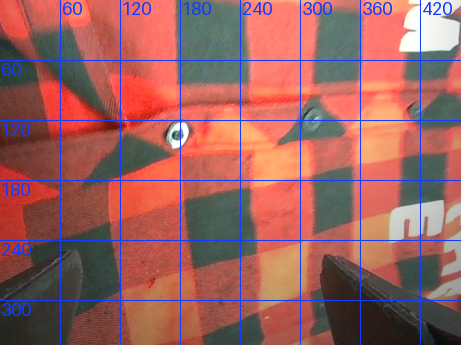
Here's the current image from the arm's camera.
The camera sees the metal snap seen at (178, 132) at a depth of 20.0cm.
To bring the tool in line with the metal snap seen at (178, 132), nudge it left.
